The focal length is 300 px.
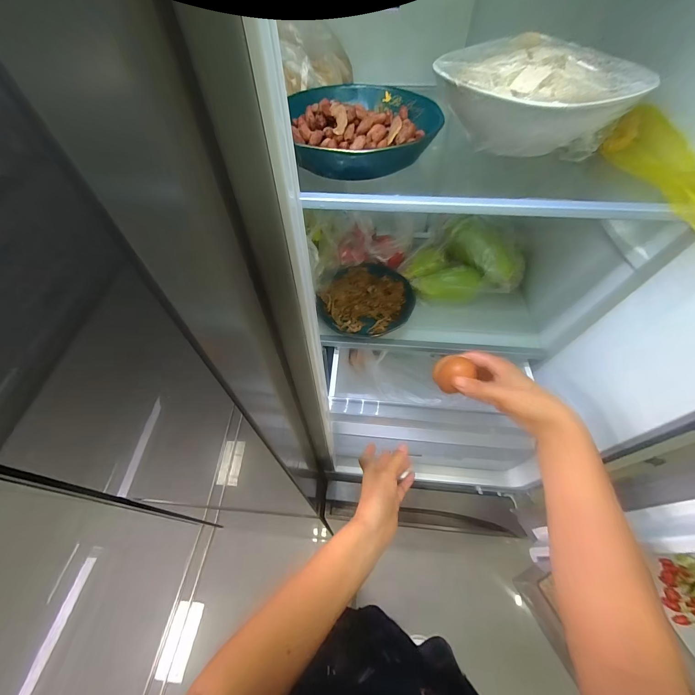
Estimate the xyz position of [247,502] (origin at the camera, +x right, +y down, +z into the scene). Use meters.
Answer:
(-0.436, 0.674, 1.315)

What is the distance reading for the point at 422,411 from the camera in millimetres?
554

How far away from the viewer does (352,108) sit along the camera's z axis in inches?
11.94

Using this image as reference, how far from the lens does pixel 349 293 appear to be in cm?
52.0

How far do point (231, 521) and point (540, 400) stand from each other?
135.5cm

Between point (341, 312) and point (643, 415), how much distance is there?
403 mm

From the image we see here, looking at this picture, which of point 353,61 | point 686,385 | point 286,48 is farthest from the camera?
point 353,61

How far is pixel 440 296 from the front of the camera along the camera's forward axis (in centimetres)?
52.6

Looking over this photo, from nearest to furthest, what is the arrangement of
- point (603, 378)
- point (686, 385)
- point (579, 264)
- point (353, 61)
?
point (686, 385) → point (603, 378) → point (579, 264) → point (353, 61)

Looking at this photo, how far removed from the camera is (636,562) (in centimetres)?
26.7

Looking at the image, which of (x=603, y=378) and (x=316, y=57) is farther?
(x=603, y=378)

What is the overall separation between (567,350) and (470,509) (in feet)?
1.197

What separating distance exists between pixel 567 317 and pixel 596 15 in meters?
0.368

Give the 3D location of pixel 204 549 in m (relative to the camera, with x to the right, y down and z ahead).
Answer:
(-0.553, 0.782, 1.172)

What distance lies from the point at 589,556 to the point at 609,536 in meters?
0.026

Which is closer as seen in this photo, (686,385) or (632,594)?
(632,594)

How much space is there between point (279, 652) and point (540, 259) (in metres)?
0.633

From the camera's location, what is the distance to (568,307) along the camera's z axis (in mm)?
436

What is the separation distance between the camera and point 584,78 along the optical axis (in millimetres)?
267

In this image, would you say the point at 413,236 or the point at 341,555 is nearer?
the point at 341,555

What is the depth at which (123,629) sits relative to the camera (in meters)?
1.315

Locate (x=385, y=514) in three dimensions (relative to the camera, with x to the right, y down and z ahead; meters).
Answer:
(0.045, 0.201, 0.364)

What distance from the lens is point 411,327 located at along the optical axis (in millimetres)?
539
